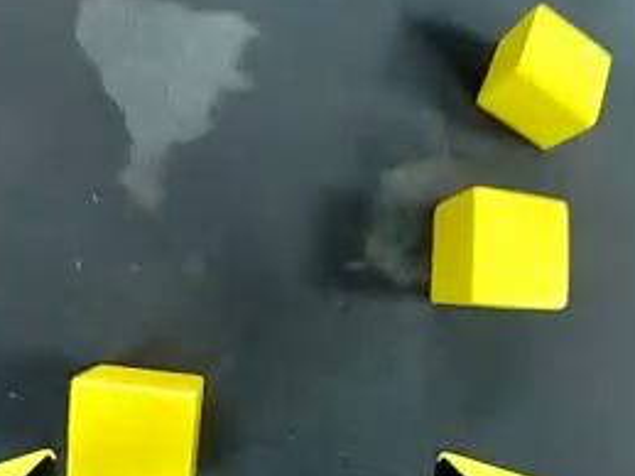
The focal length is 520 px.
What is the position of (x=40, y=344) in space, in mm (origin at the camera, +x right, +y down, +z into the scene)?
(-80, 30, 132)

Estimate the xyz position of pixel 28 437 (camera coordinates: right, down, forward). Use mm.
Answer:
(-85, 59, 127)

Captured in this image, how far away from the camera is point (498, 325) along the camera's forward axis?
156 mm

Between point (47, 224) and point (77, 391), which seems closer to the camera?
point (77, 391)

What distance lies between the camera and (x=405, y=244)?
0.154m

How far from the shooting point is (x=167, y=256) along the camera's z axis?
142 millimetres

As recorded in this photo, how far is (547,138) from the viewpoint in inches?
6.28

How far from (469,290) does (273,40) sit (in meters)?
0.096

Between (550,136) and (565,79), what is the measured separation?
0.024 meters

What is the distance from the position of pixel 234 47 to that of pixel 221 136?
3.0cm

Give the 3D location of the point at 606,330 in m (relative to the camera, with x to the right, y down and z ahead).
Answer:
(0.106, 0.031, 0.164)

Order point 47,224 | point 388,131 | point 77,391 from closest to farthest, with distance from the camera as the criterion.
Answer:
point 77,391 → point 47,224 → point 388,131

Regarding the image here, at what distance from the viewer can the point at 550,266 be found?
0.420 feet

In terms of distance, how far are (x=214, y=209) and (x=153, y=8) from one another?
72mm

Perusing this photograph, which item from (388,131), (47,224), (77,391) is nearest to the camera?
(77,391)

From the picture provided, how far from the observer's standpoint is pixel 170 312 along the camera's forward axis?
0.140 m

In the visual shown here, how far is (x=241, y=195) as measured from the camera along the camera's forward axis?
148 mm

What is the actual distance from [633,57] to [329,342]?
0.177 metres

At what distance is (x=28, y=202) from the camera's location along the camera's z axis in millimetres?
136

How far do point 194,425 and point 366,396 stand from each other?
57mm

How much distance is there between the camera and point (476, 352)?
6.06 inches

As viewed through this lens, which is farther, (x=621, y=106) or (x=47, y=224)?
(x=621, y=106)

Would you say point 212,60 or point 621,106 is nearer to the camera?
point 212,60
